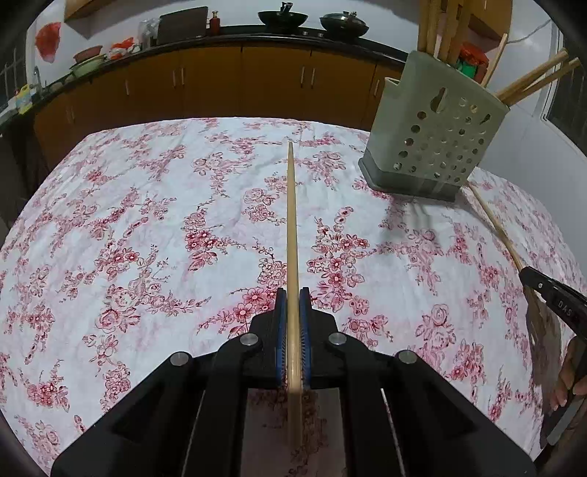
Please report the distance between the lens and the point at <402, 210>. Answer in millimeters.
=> 199 millimeters
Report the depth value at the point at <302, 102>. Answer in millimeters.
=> 1167 millimeters
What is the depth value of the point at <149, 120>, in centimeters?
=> 115.2 centimeters
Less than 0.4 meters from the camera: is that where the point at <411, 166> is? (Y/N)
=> Y
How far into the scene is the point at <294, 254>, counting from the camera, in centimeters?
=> 13.9 centimeters
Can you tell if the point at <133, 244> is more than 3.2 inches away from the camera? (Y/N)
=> Y
